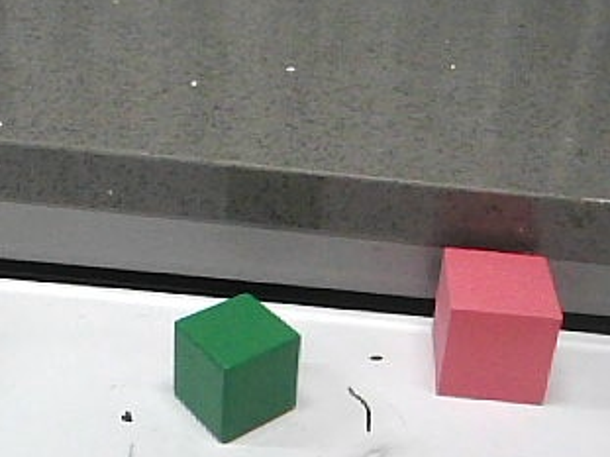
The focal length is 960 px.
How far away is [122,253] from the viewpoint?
600mm

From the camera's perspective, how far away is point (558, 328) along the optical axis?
0.510 meters

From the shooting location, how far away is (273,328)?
0.500m

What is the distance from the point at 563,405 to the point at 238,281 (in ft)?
0.682

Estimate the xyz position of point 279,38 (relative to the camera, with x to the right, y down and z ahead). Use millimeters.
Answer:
(-20, -147, 735)

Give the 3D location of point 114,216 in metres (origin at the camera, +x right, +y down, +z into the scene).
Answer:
(-0.115, -0.007, 0.584)

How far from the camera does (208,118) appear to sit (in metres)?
0.605

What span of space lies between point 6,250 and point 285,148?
18.5cm

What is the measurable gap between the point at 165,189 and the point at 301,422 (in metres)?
0.159

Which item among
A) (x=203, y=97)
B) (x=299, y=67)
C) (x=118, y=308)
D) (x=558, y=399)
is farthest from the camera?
(x=299, y=67)

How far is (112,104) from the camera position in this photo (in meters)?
0.612

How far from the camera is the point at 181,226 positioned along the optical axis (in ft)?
1.919

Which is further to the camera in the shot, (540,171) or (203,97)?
(203,97)

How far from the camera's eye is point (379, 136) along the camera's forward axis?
0.601 meters

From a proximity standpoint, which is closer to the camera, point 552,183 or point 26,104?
point 552,183

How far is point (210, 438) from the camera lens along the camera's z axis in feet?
1.640

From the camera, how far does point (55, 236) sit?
597 millimetres

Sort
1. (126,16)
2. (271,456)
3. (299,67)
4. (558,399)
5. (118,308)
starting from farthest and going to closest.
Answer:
(126,16), (299,67), (118,308), (558,399), (271,456)

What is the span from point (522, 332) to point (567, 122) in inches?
7.44

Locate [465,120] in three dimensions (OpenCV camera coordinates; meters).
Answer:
(0.106, -0.071, 0.630)

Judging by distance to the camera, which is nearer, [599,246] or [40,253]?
[599,246]

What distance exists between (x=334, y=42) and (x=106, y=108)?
20.8cm

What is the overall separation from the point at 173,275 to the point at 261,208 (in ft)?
0.256
